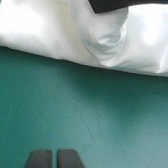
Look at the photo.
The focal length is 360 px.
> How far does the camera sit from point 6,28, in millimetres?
408
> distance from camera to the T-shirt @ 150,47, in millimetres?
397
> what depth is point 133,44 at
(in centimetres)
39.3
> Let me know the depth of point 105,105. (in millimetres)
407
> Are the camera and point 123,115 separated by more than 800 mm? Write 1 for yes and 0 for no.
0
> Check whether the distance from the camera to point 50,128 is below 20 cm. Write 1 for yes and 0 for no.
0
